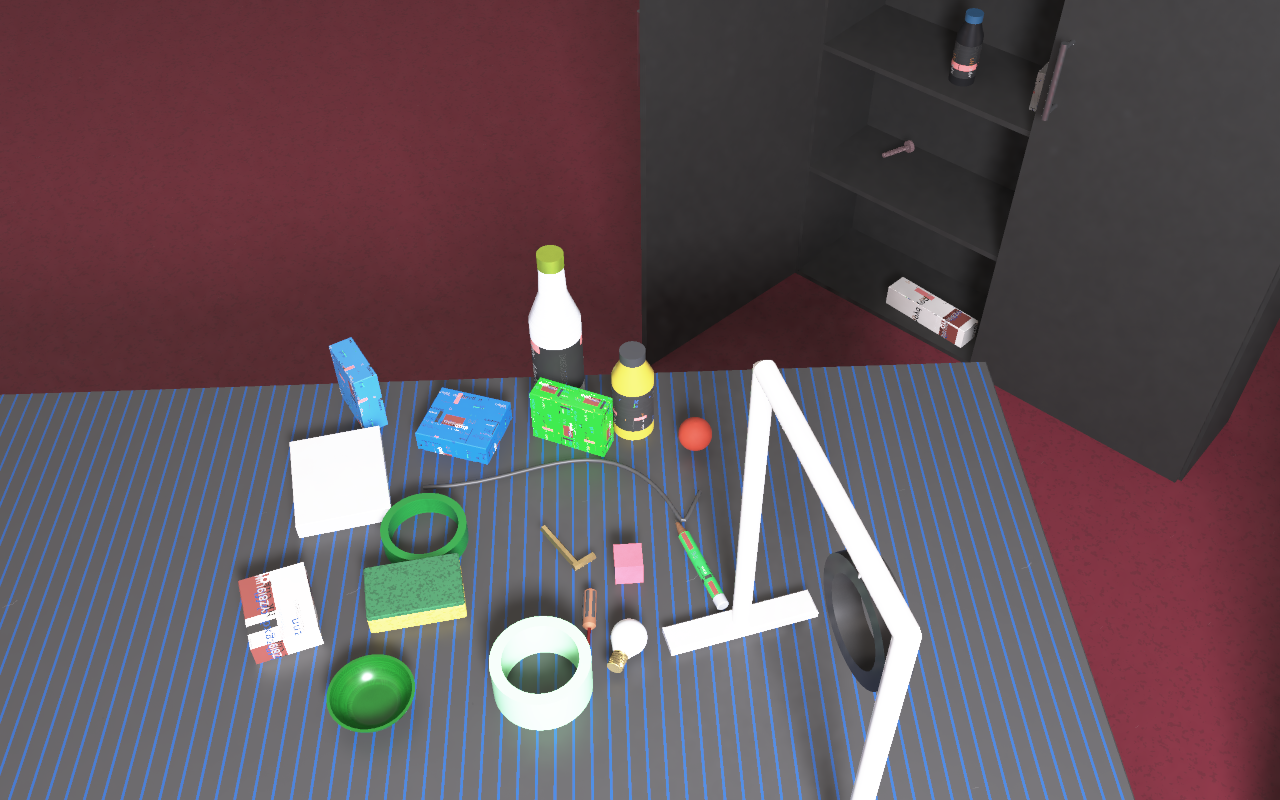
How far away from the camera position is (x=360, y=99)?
3.10 m

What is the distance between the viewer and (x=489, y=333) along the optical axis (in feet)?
8.18

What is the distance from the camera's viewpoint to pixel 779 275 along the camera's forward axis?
8.455 feet

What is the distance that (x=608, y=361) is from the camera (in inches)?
95.86

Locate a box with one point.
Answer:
(280, 613)

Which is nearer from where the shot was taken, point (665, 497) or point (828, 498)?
point (828, 498)

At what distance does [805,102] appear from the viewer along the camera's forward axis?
229.5cm

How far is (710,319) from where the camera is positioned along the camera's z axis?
8.144 feet

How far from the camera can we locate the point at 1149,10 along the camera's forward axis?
1.76 meters

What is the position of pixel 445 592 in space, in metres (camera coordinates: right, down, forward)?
(-0.201, 0.199, 1.260)

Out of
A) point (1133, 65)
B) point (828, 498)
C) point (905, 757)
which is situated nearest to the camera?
point (828, 498)

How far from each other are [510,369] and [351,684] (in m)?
1.26

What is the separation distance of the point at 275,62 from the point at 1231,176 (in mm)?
2392

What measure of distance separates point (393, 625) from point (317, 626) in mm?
76

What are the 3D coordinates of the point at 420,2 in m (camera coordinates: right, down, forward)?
(-0.620, -1.123, 3.448)

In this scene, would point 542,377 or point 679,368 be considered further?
point 679,368

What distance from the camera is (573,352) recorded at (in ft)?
4.59

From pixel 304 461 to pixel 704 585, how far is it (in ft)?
1.58
